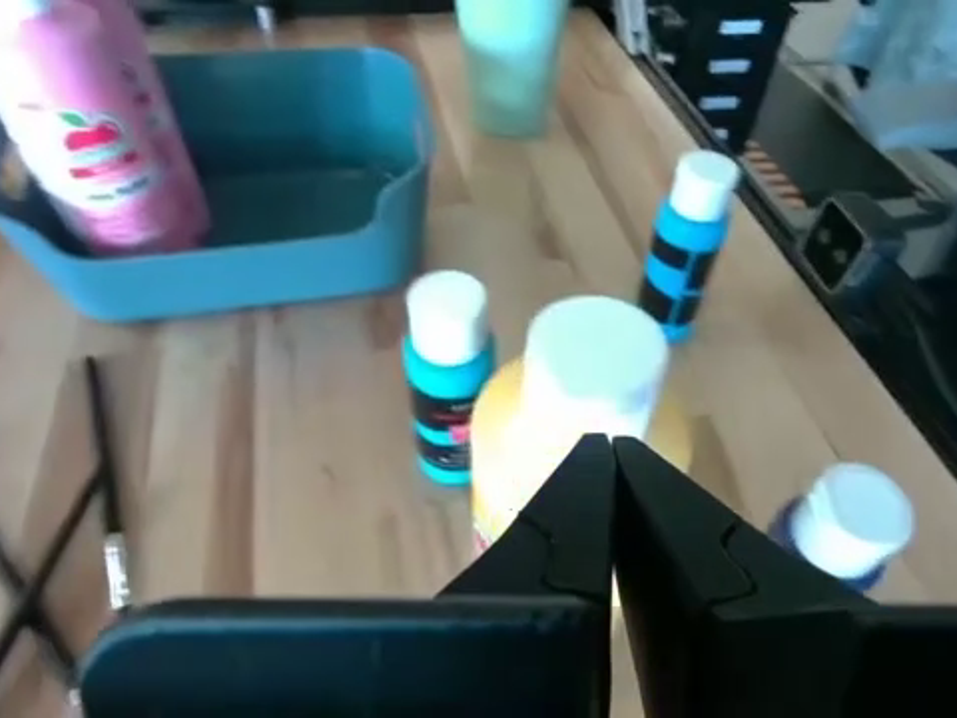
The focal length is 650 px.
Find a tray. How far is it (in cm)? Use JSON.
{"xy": [308, 128], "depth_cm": 39.9}
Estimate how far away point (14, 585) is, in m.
0.24
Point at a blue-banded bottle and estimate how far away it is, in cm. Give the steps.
Location: (692, 220)
Edges: (655, 233), (717, 255)
Size in the image = √((717 - 655)² + (255 - 233)²) = 66 px
Actual size ≈ 3.1 cm
Distance from the camera = focal length · actual size / size in the image = 650 · 3.1 / 66 = 30.5 cm
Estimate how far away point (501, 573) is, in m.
0.06
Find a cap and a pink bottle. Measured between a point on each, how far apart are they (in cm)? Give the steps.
Cap: at (449, 326), depth ≈ 21.7 cm
Pink bottle: at (32, 42), depth ≈ 23.5 cm
Offset across the image ≈ 18.9 cm
Depth offset = 23.5 - 21.7 = 1.8 cm
Straight-line distance = √(offset across the image² + depth offset²) = √(18.9² + 1.8²) = 19.0 cm
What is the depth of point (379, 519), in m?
0.27
